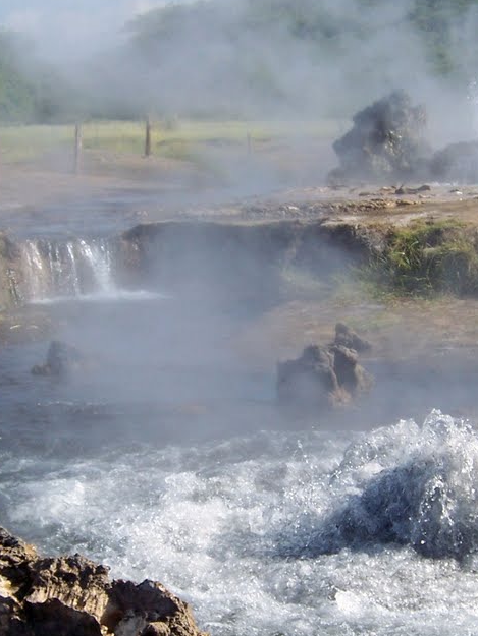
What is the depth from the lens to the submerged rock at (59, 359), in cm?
994.5
